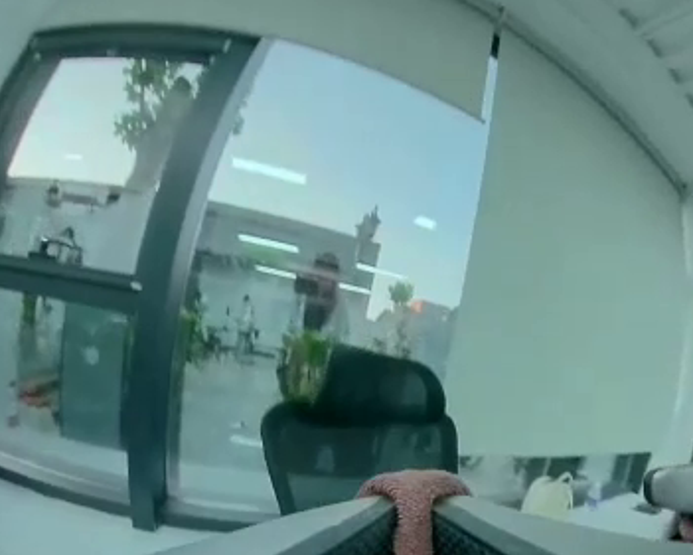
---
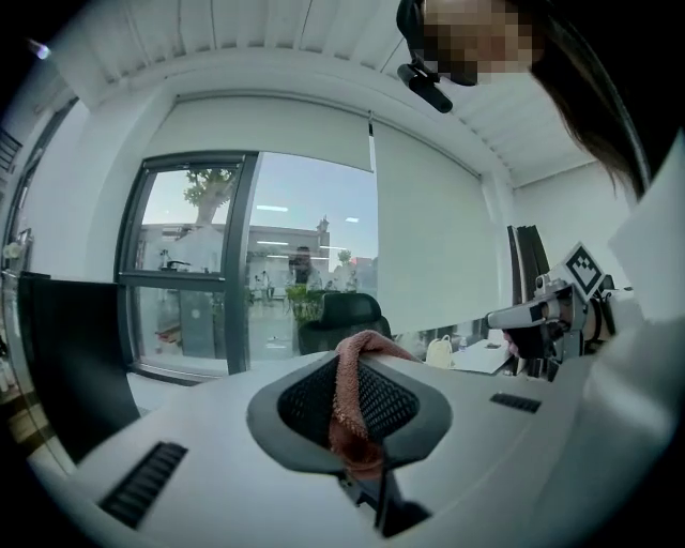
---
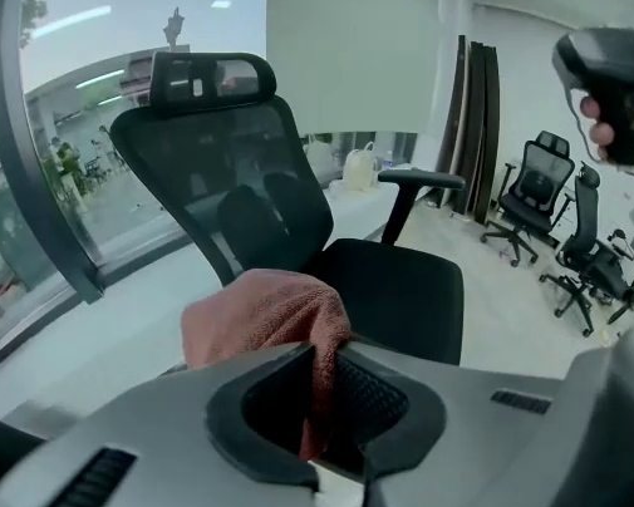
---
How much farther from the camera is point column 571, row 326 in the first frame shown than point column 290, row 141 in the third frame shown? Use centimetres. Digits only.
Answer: 39.7
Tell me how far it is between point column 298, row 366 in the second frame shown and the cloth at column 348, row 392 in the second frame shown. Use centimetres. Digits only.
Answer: 3.7
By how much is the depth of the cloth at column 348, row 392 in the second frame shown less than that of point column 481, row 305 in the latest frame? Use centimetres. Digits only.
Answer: 88.0
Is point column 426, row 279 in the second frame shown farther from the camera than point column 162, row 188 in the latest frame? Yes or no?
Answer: yes
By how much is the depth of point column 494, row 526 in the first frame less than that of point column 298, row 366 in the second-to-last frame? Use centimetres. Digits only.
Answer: 2.7
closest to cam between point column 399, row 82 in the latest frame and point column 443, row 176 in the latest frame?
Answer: point column 443, row 176 in the latest frame
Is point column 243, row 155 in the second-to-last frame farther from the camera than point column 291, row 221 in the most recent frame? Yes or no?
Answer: yes
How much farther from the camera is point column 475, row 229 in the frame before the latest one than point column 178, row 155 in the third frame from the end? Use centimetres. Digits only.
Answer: 61.4
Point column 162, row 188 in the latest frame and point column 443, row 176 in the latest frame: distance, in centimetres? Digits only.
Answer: 66.2
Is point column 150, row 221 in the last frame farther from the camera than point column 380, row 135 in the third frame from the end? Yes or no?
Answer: no
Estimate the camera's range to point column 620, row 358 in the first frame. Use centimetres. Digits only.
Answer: 101.4
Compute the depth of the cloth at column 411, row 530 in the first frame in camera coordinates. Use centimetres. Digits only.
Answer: 7.6
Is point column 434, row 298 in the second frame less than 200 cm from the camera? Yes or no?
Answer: yes
